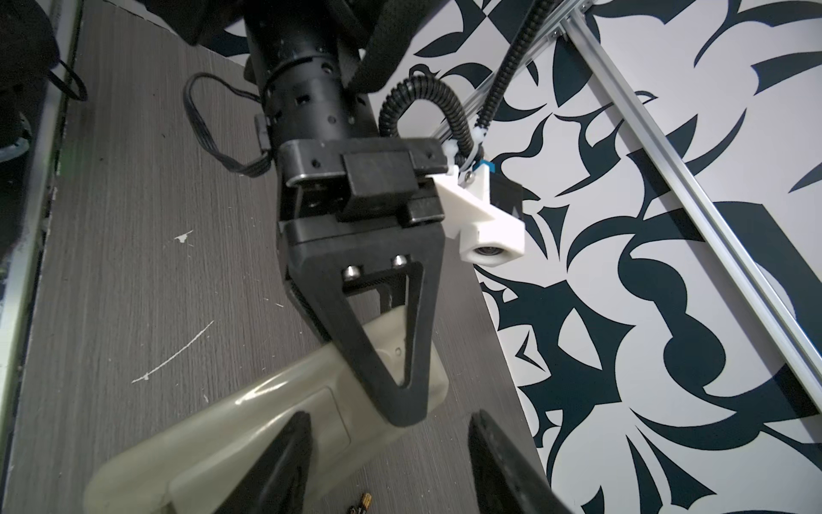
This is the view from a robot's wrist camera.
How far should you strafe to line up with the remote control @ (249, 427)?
Left 49 mm
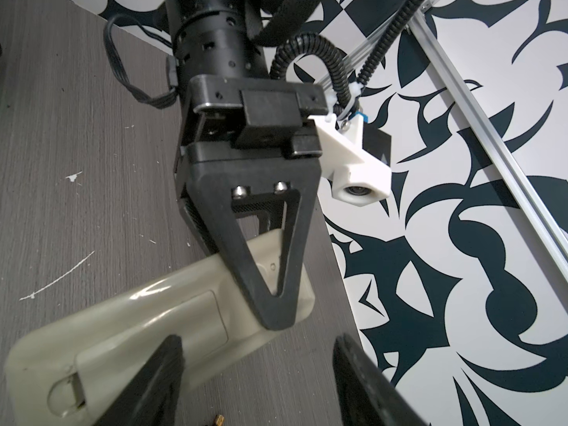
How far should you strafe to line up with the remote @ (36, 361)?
Left 80 mm
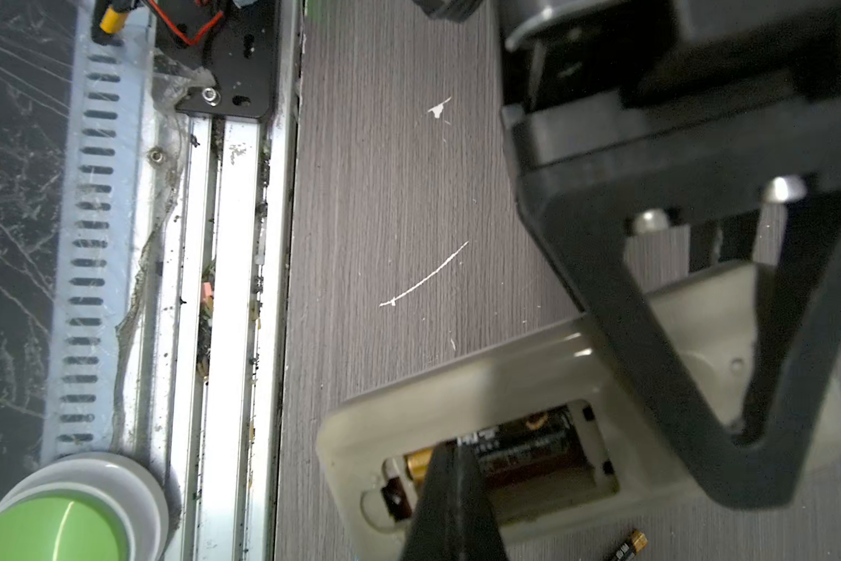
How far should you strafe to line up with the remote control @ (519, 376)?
Right 18 mm
